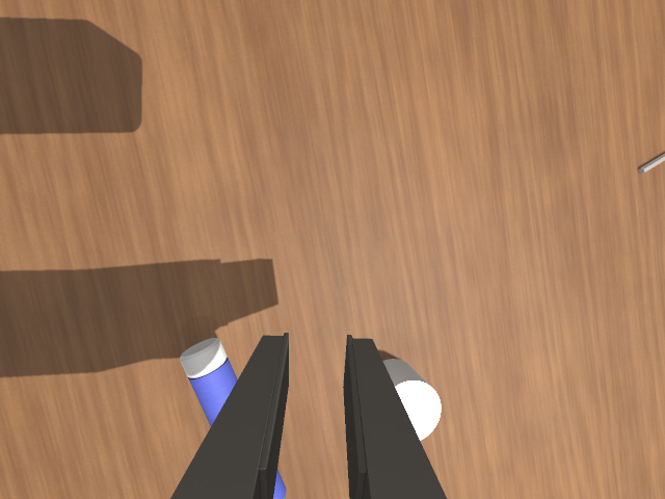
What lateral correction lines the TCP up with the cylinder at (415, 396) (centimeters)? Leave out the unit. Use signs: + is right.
4
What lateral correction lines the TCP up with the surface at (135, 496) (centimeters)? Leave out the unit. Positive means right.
-7
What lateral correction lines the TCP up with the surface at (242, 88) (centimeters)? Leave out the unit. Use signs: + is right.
-3
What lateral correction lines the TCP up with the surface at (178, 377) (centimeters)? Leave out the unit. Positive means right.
-6
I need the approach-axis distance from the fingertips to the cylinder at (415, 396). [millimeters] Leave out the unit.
28
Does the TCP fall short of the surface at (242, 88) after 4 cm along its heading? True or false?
true
